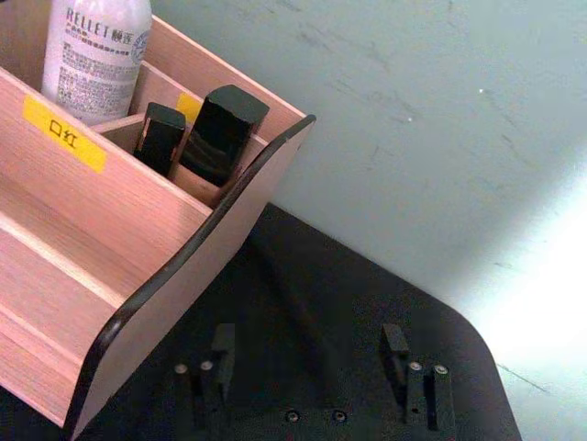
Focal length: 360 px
Prompt: Distance between the facial cleanser at (96, 55) and the spot at pixel (249, 49) please
I need it in millimetres.
Response: 189 mm

Prompt: Give the depth of the facial cleanser at (96, 55) relative to the camera. I need it in millimetres.
Response: 175 mm

Prompt: Find the distance between the spot at pixel (114, 83) and the spot at pixel (476, 365). I need it in millimetres.
Response: 403 mm

Prompt: What distance is the spot at pixel (114, 83) from the camera at in millimetres?
Response: 190 mm

Prompt: I'm trying to tell which is farther from the camera, the spot at pixel (26, 366) or the spot at pixel (426, 101).
Response: the spot at pixel (426, 101)

Prompt: From where this photo was taken, how far away is the spot at pixel (29, 69) in millimetres?
Response: 225 mm

Prompt: Of the spot at pixel (199, 102) and the spot at pixel (476, 365), which lies nearer to the camera?
Response: the spot at pixel (199, 102)

Prompt: the depth at the spot at pixel (249, 49) in millimetres?
Response: 338 mm

